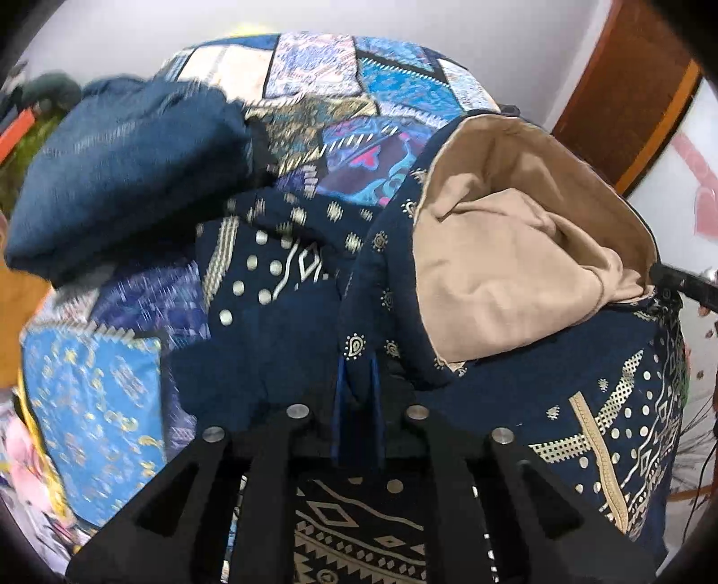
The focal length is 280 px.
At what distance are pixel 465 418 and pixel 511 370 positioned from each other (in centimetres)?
4.8

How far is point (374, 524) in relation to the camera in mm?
102

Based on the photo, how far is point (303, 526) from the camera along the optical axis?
0.339 ft

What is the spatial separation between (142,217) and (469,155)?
0.226 metres

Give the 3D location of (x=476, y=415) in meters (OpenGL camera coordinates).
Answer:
(0.061, -0.063, -0.123)

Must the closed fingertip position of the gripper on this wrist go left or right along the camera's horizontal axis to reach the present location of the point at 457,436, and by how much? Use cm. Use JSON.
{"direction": "right", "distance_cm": 2.8}

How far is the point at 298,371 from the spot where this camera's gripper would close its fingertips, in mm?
31

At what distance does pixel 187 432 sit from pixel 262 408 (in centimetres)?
8.5

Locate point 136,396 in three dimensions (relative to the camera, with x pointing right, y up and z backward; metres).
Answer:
(-0.162, -0.075, -0.141)

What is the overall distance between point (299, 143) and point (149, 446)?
1.060 feet

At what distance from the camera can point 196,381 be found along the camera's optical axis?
0.123 m

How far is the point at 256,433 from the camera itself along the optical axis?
7.0 centimetres

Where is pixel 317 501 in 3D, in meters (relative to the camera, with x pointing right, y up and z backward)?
(-0.021, -0.108, -0.112)

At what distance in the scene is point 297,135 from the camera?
0.283 m

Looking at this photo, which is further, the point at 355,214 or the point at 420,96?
the point at 420,96

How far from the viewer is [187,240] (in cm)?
18.9

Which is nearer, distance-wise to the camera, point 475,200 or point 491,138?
point 491,138

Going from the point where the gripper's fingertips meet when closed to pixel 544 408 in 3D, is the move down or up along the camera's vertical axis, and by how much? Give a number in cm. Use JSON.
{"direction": "down", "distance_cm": 3.7}

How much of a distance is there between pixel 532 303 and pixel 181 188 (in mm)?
223

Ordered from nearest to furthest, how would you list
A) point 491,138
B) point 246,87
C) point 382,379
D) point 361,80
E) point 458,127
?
point 382,379 < point 458,127 < point 491,138 < point 246,87 < point 361,80

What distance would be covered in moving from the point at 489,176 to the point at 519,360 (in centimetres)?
13.0

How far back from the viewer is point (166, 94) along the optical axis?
166 mm

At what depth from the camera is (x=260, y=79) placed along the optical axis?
353mm

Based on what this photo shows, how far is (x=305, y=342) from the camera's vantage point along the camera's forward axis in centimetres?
14.4

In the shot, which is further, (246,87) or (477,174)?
(246,87)

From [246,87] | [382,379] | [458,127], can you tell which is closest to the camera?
[382,379]

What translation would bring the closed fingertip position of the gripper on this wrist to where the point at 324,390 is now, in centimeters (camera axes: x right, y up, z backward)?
(-1.1, 0.3, 4.4)
